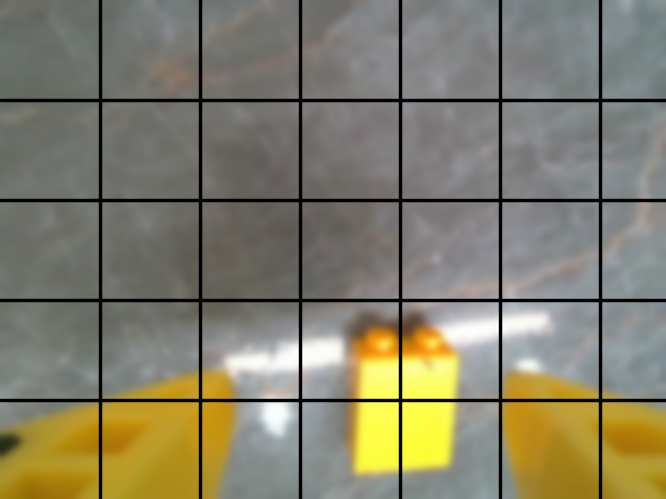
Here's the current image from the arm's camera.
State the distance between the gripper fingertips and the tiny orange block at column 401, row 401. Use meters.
approximately 0.051m
